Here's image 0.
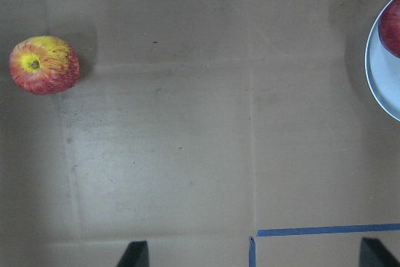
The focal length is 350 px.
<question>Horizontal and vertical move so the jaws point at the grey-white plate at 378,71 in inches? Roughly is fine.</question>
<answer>7 inches right / 4 inches up</answer>
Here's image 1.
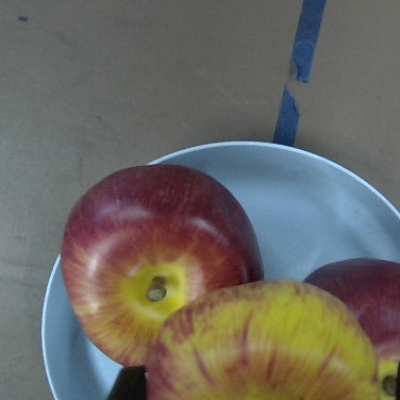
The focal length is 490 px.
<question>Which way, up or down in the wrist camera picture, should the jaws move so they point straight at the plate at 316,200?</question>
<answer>up</answer>
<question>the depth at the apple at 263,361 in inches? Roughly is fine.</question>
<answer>5 inches</answer>
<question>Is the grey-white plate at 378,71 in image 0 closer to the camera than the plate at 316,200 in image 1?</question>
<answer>no</answer>
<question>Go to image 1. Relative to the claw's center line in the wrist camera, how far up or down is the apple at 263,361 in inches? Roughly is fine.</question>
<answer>1 inch up</answer>
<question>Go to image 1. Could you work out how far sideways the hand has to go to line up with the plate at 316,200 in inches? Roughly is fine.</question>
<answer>1 inch right</answer>
